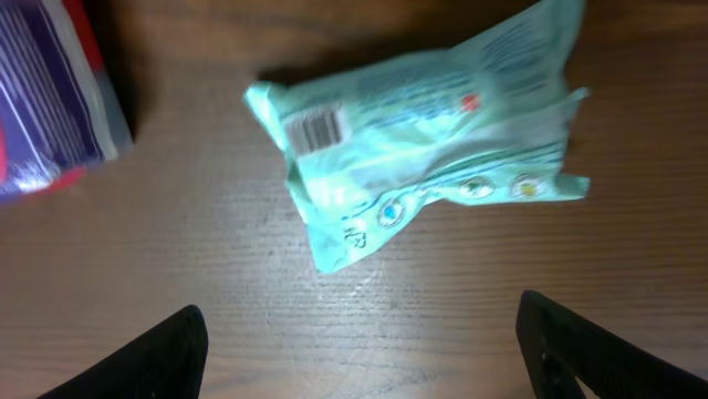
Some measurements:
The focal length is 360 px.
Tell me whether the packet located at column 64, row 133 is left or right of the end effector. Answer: left
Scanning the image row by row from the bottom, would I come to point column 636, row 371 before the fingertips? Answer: yes
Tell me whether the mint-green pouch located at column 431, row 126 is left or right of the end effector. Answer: right
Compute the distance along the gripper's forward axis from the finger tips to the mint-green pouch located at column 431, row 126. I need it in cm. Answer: approximately 5.4 cm
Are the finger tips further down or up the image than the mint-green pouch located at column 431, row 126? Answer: down
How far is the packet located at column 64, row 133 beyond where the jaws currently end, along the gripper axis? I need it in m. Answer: approximately 0.043 m
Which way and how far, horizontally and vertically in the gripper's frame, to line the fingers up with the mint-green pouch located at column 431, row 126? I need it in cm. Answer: 2.8 cm to the right, 4.1 cm up
